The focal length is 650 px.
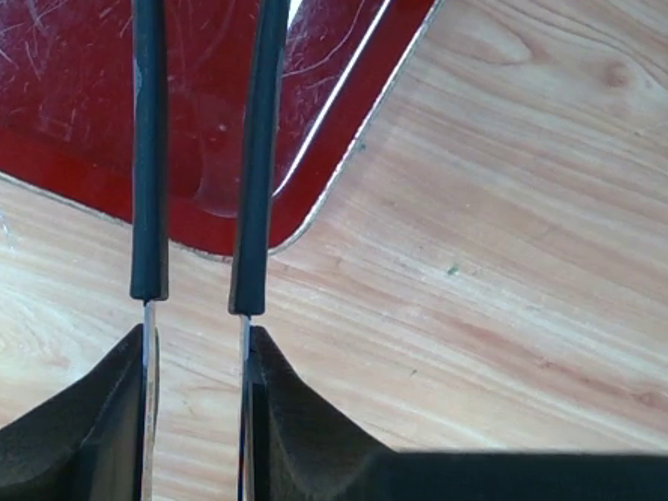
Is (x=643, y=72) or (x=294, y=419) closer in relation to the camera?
(x=294, y=419)

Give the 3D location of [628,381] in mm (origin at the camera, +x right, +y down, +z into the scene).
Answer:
(130, 59, 315)

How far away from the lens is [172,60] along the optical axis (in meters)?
0.209

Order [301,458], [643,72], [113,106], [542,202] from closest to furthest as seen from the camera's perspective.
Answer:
1. [301,458]
2. [113,106]
3. [643,72]
4. [542,202]

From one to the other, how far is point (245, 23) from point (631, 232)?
17.0 cm

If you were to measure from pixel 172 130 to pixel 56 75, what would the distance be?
43 mm

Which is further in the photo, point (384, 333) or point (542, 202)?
point (384, 333)

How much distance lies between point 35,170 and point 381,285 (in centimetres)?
14.1

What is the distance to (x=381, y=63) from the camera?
207mm

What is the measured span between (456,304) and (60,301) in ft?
0.538

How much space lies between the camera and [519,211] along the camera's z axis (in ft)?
0.854

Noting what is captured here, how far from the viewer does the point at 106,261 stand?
0.246 m

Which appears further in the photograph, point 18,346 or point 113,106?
point 18,346

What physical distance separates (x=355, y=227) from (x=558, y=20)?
0.318 feet

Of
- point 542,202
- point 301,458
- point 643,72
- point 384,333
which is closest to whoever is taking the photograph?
point 301,458

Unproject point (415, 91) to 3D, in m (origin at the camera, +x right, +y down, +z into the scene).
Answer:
(0.027, -0.054, 0.229)

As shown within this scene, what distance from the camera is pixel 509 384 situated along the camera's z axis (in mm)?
307

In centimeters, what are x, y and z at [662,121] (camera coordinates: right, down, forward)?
(11.4, -4.5, 24.9)

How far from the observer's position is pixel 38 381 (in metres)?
0.272

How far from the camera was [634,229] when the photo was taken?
272mm

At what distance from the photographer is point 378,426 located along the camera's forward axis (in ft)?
1.021

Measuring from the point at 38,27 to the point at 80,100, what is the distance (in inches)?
1.04

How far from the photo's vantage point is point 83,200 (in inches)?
8.27
